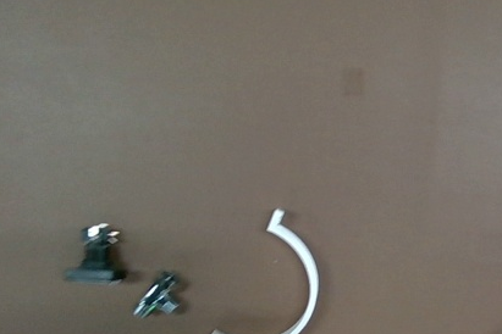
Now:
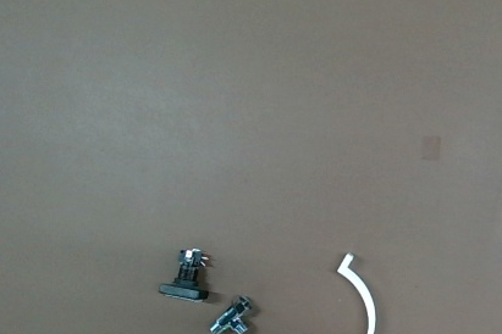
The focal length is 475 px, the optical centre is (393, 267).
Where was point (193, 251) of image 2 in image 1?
[100, 227]
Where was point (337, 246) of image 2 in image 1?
[264, 203]
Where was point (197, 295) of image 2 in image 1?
[112, 276]
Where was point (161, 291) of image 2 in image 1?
[69, 278]
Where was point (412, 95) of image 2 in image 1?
[324, 22]
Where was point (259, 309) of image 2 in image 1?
[187, 281]
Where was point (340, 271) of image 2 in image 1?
[270, 229]
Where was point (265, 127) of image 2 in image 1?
[159, 74]
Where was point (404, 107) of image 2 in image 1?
[317, 37]
